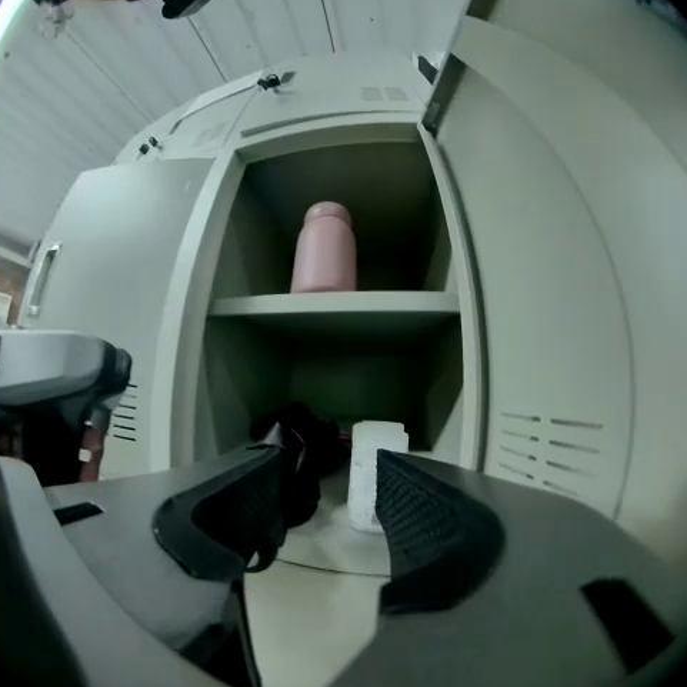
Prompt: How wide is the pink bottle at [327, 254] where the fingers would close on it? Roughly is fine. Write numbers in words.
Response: seven centimetres

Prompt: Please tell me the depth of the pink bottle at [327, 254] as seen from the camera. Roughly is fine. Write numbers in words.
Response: twenty-three centimetres

